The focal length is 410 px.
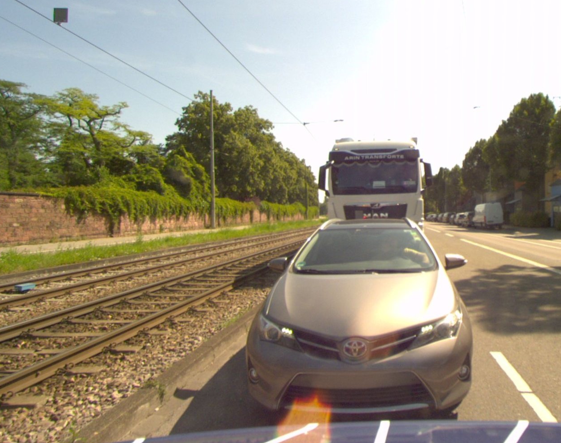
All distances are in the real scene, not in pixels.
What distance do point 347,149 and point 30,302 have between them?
7006mm

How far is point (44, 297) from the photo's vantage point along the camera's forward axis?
10050 mm

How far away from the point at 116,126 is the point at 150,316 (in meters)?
39.6

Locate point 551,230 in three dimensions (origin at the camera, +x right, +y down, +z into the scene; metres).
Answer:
(22.03, 0.75, 29.12)

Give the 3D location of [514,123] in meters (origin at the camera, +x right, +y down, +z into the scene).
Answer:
(23.53, -9.97, 36.92)

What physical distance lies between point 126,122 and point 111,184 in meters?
20.6

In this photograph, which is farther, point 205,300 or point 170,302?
point 170,302

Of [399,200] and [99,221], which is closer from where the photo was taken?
[399,200]

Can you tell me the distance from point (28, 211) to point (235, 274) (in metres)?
11.4

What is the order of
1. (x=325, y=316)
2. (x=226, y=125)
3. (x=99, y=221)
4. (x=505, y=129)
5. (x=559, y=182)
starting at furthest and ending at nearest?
(x=226, y=125)
(x=505, y=129)
(x=559, y=182)
(x=99, y=221)
(x=325, y=316)

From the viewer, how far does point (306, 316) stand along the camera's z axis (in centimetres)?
315

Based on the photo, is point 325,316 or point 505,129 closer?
point 325,316

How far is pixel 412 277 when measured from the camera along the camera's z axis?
444 cm

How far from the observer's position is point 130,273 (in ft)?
44.6

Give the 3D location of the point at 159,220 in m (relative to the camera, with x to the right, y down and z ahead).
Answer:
(-7.19, -0.10, 29.02)

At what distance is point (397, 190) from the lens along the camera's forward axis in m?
9.74

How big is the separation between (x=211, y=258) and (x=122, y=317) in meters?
7.79

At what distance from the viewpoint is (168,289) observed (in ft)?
32.2

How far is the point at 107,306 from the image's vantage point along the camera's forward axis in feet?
26.0

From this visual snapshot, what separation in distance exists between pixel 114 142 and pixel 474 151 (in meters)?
45.9

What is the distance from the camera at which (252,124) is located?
5569cm

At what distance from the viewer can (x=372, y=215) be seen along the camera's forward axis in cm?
982

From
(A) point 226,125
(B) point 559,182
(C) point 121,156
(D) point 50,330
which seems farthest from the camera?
(A) point 226,125
